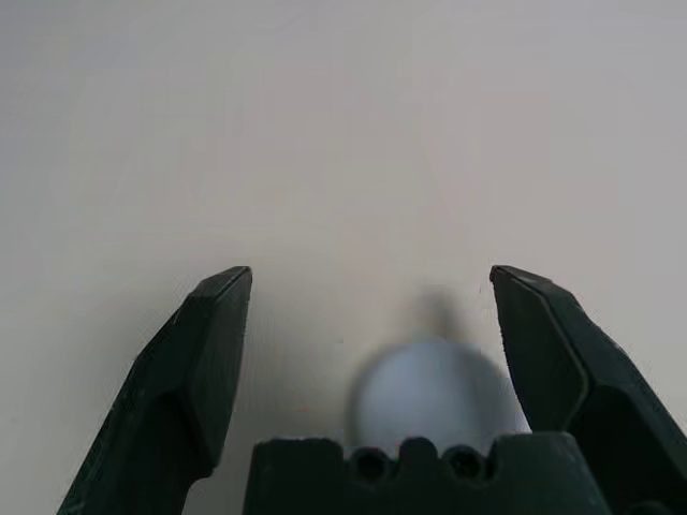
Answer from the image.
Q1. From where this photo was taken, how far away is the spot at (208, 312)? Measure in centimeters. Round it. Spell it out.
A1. nine centimetres

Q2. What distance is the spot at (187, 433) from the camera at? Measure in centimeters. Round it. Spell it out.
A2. eight centimetres

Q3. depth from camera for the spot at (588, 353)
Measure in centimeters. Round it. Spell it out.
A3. eight centimetres

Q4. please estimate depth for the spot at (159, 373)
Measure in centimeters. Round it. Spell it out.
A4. eight centimetres

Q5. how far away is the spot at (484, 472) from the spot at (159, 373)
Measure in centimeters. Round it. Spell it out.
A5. six centimetres

